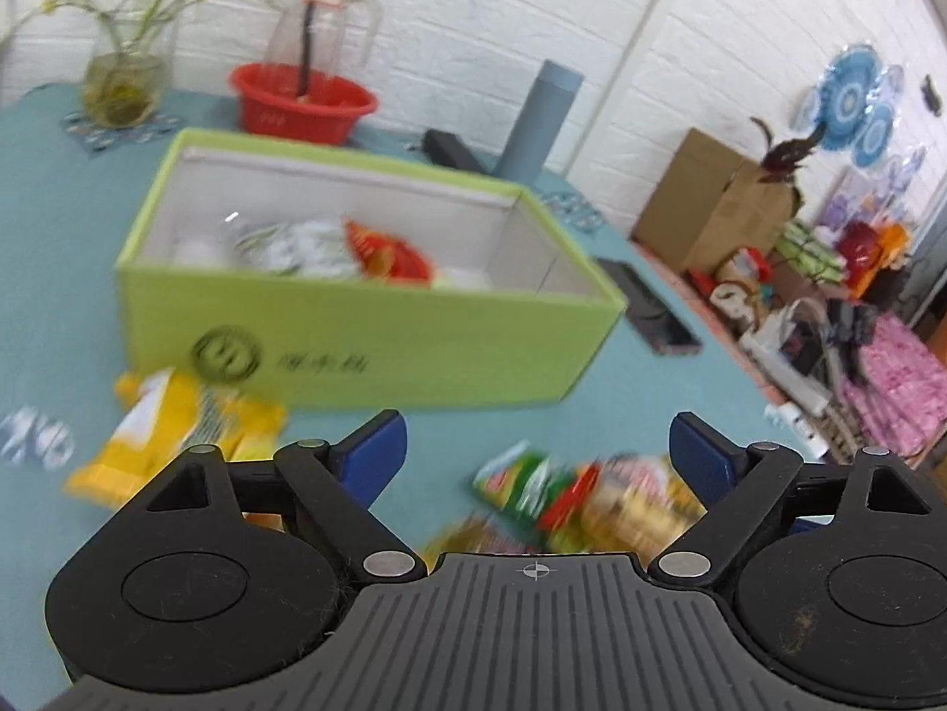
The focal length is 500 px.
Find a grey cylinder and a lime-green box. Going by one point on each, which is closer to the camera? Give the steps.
Grey cylinder: pixel (556, 86), depth ≈ 60.0 cm
Lime-green box: pixel (522, 314), depth ≈ 27.4 cm
Depths: 27.4 < 60.0
Closer: lime-green box
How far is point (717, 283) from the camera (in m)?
0.936
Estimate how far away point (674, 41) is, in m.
0.773
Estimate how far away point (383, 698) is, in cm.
3.7
